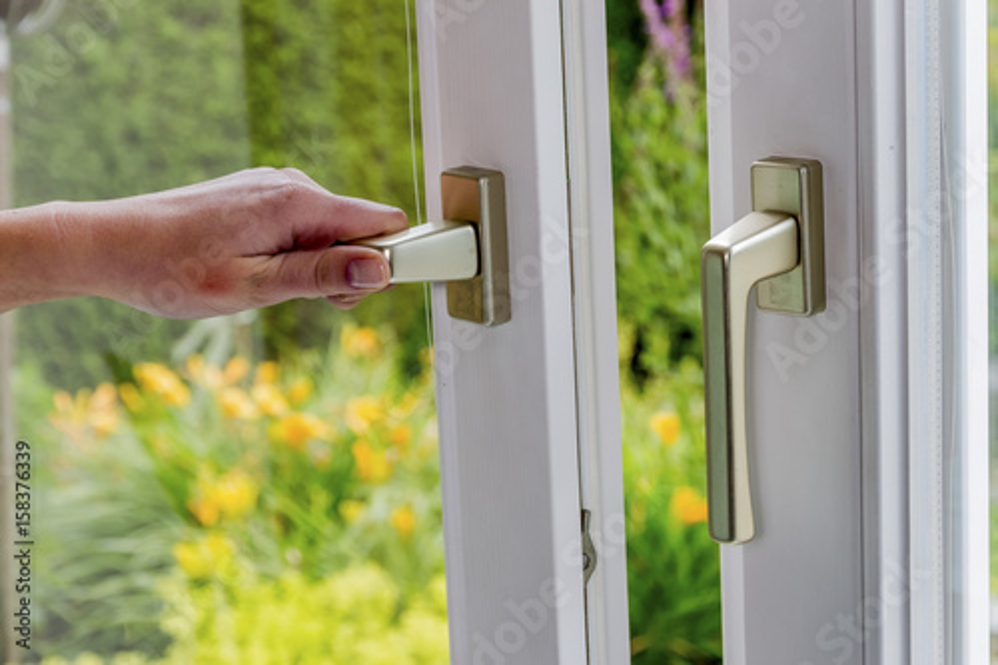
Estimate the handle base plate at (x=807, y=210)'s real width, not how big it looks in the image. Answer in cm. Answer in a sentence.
I'd put it at 3.0 cm.
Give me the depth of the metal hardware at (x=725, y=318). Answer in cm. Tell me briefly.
Somewhere near 77.5 cm.
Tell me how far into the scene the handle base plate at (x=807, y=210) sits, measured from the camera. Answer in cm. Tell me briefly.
Around 77.4 cm.
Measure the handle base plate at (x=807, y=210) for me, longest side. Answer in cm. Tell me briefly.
close to 6.5 cm
